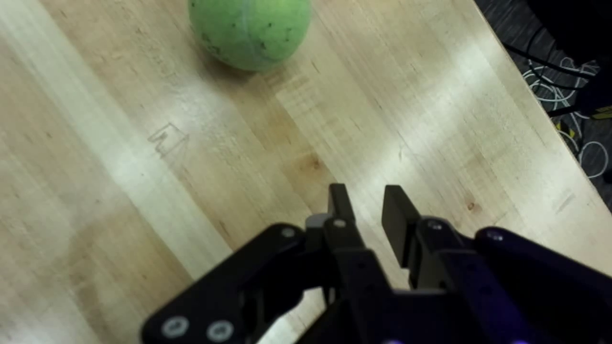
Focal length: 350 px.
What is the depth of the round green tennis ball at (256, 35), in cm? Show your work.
Physical size ≈ 5.5 cm
Edge pixels: (197, 35), (304, 35)
Size in pixels = 304 − 197 = 107 px
Distance = focal length × physical size / size in pixels = 350 × 5.5 / 107 = 18.0 cm
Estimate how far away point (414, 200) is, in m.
0.25
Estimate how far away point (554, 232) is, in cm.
27.6
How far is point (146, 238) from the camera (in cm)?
20.0
